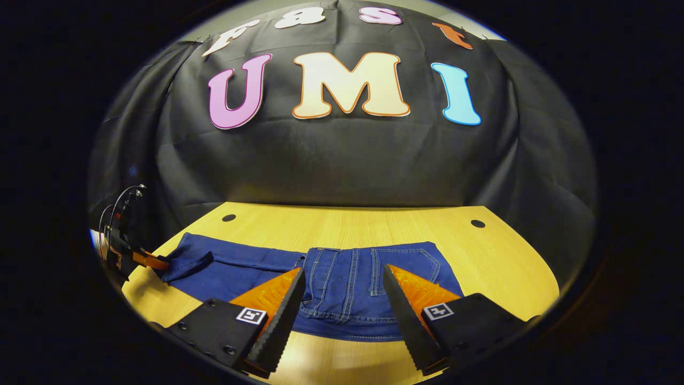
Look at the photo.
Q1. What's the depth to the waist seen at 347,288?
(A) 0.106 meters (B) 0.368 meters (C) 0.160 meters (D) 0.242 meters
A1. D

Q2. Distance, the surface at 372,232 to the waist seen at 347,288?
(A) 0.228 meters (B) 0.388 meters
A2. A

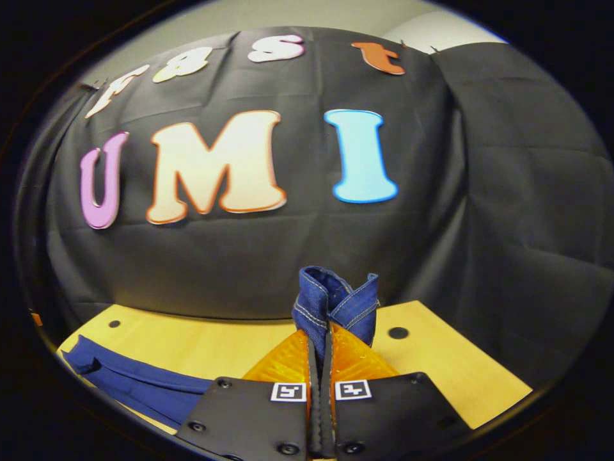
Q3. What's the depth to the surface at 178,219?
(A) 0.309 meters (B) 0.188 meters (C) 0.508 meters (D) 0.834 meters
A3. C

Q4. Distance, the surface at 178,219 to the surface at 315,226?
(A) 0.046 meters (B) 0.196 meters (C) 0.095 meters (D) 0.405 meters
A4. D

